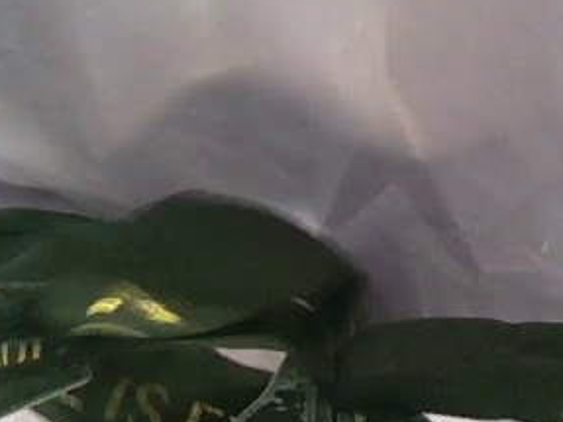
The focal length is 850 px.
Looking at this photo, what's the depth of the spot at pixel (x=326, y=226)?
It's roughly 14.9 centimetres from the lens.

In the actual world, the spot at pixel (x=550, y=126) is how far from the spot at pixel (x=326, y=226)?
~4.2 centimetres

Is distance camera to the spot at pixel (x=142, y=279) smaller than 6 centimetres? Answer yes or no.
No.

